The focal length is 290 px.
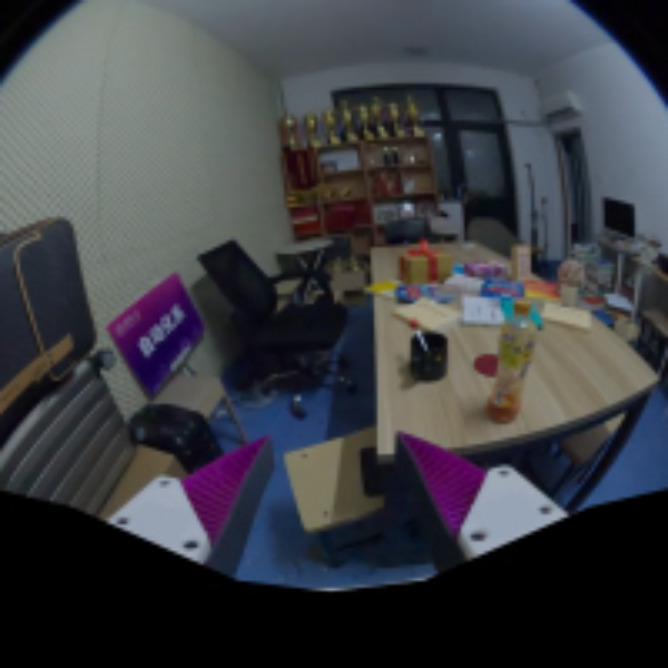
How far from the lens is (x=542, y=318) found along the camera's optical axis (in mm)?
751

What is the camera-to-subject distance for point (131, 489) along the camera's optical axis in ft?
2.082

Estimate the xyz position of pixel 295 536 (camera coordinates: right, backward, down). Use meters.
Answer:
(-0.154, -0.978, 0.830)

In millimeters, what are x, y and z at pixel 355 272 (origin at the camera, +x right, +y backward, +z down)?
(214, -2825, -606)

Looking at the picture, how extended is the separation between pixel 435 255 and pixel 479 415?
2.667 feet

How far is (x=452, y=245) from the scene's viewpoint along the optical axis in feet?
6.276

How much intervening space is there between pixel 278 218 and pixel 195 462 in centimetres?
274.5

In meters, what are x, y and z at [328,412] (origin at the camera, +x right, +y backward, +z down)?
(-0.029, -1.679, 0.462)

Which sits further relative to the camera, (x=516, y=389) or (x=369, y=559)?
(x=369, y=559)

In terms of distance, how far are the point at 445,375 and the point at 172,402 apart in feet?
3.631

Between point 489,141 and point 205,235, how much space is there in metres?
3.643

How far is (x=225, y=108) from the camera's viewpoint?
173.1 cm

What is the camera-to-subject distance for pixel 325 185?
3.186 metres

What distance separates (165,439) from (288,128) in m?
3.534

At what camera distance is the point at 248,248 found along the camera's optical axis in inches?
92.81

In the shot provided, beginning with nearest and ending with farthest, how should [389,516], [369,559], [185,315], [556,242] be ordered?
[389,516], [369,559], [185,315], [556,242]

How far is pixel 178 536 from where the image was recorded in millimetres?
63

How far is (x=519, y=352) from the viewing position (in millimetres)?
398

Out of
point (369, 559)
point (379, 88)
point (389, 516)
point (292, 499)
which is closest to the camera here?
point (389, 516)

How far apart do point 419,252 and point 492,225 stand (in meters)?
2.363

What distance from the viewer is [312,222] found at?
336.2 centimetres

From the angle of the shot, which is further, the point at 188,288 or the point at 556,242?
the point at 556,242

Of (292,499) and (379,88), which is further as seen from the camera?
(379,88)
